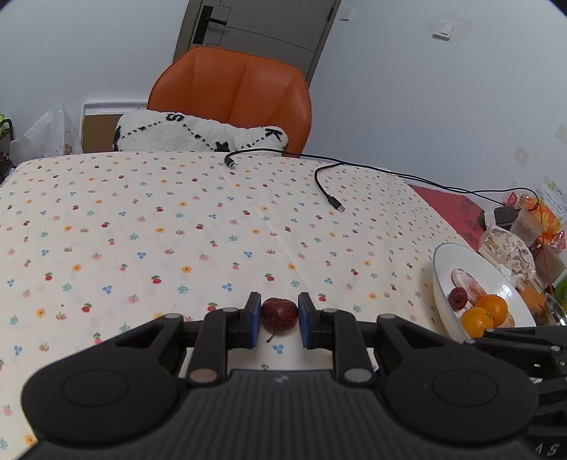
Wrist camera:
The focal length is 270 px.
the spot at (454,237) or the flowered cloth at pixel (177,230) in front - The flowered cloth at pixel (177,230).
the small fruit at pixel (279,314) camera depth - 6.3 inches.
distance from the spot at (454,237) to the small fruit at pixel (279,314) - 15.8 inches.
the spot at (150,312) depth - 6.0 inches.
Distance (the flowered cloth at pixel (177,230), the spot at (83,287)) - 3.9 inches.
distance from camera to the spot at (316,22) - 49.0 inches.
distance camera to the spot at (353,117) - 49.8 inches.
